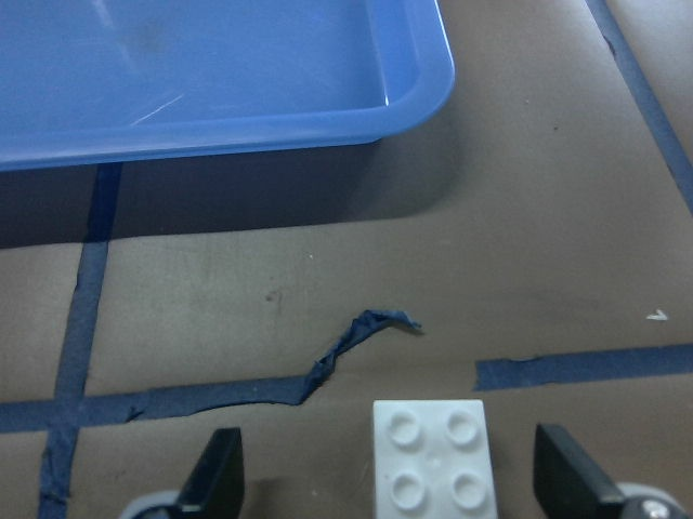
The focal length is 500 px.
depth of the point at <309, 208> 20cm.
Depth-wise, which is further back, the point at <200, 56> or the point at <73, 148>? The point at <200, 56>.
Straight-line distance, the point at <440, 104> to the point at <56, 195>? 16cm.
